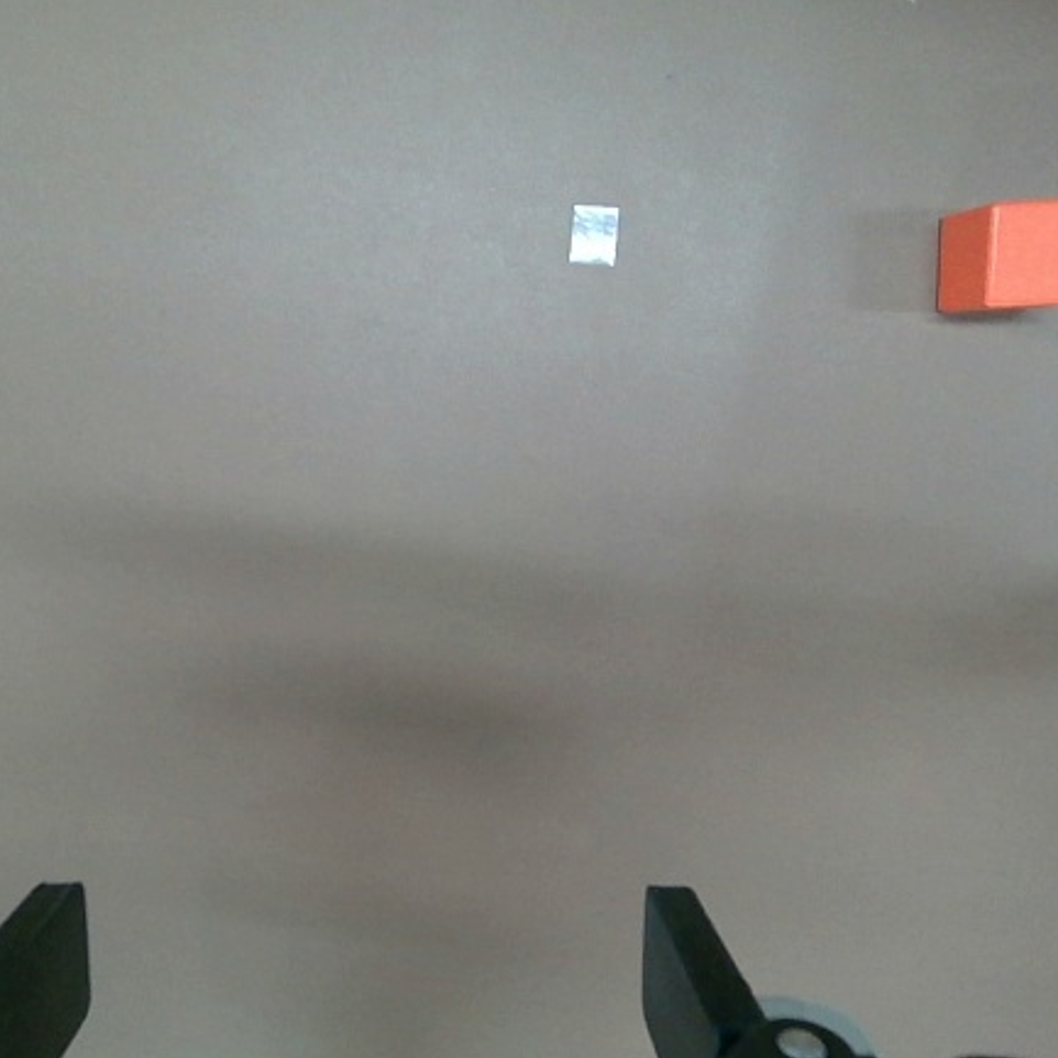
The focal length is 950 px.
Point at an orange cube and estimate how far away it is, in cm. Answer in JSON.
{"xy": [1010, 252], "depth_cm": 45.6}
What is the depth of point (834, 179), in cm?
49.5
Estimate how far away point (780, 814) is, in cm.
56.5
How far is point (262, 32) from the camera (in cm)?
48.3
